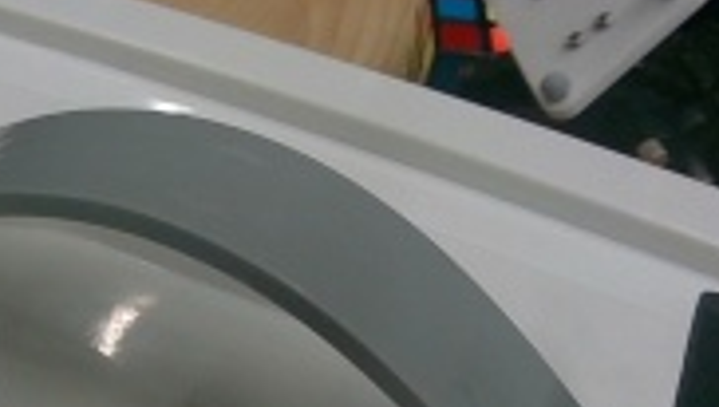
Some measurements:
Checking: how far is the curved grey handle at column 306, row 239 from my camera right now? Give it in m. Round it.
0.11 m
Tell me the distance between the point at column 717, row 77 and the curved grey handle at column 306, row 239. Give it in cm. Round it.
15 cm
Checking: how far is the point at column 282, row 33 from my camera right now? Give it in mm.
405 mm
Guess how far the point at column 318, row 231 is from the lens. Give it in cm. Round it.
11 cm
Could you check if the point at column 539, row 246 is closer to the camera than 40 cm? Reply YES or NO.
YES
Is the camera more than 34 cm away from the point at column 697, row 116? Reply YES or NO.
NO
